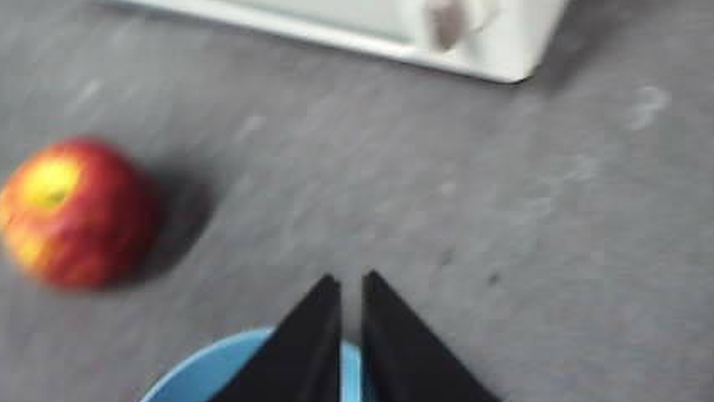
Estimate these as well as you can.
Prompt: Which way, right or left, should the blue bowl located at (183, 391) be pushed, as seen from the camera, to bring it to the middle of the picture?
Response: right

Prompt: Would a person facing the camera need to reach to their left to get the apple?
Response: no

